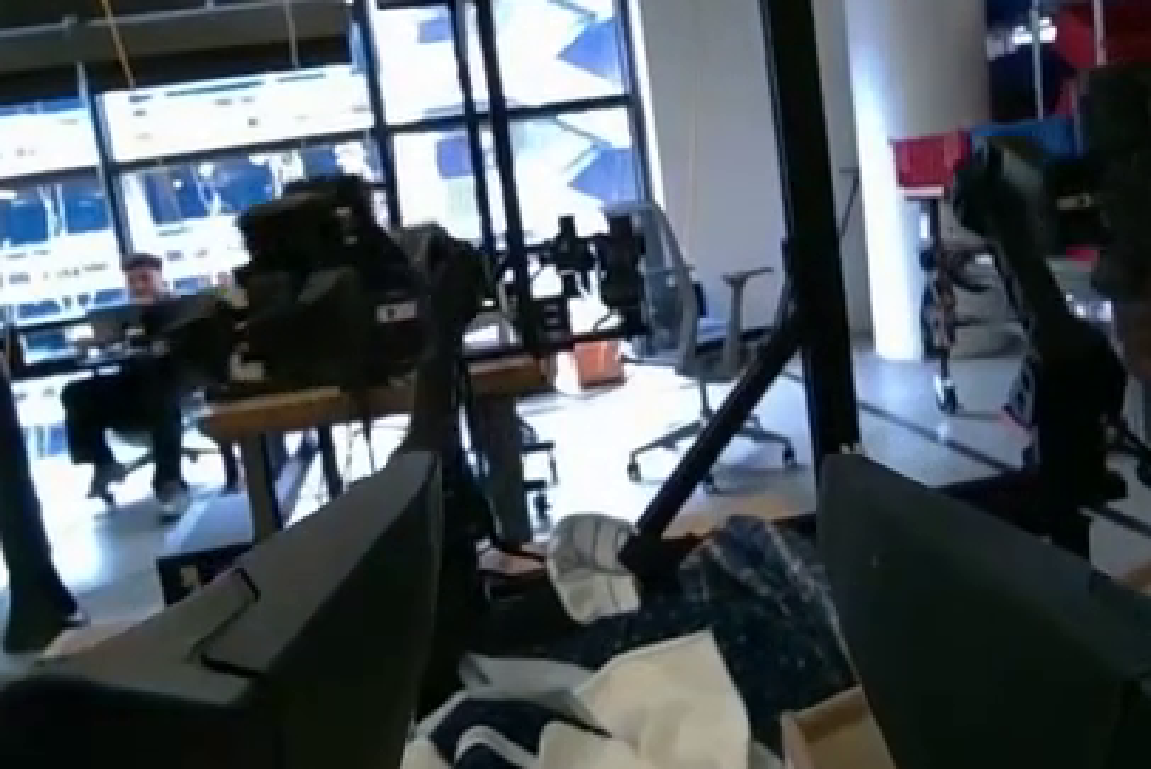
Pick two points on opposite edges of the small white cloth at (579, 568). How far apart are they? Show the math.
Real span ~ 5.4 cm
Edges: (548, 573), (618, 564)
Span in pixels = sqrt((618 - 548)**2 + (573 - 564)**2) = 71 px
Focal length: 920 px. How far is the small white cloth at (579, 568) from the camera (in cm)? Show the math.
Depth = focal length * real span / span in pixels = 920 * 5.4 / 71 = 70.0 cm
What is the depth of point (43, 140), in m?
4.179
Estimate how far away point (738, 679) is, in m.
0.521
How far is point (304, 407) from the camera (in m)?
2.005
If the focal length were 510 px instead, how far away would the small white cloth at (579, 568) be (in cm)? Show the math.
Depth = focal length * real span / span in pixels = 510 * 5.4 / 71 = 38.8 cm
